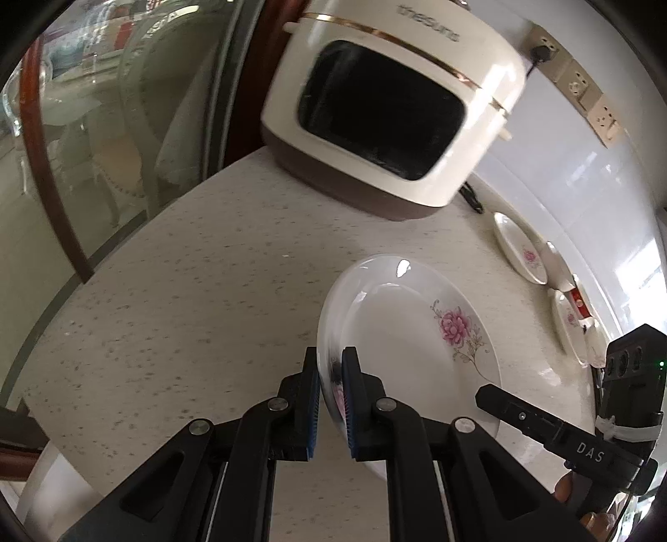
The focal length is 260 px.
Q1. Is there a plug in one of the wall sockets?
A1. Yes, a black one.

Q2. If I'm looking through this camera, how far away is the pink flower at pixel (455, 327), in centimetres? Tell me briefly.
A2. 17.6 centimetres, roughly.

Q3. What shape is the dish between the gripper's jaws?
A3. Round

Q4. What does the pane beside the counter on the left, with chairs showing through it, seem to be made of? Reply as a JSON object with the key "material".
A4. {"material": "glass"}

